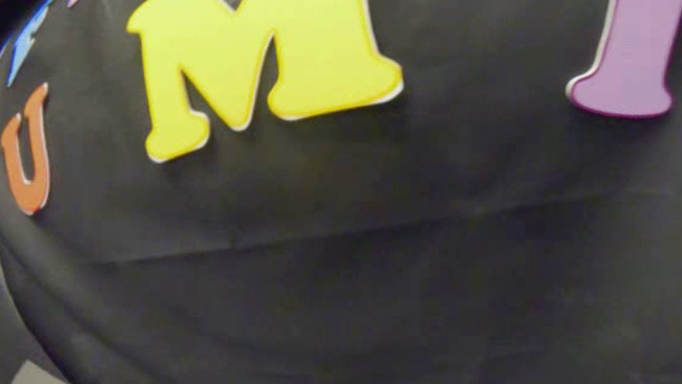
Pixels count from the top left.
Quick one: depth of the point at (541,84), in mm? approximately 362mm
Which is further into the scene, the point at (443,164) or the point at (195,260)? the point at (195,260)
The point at (464,361) closer than 400mm to the lens? Return a boolean. false
the point at (662,57) or the point at (332,359) nearer to camera the point at (662,57)
Estimate the camera's range to the point at (522,171). In mm, please. approximately 411mm
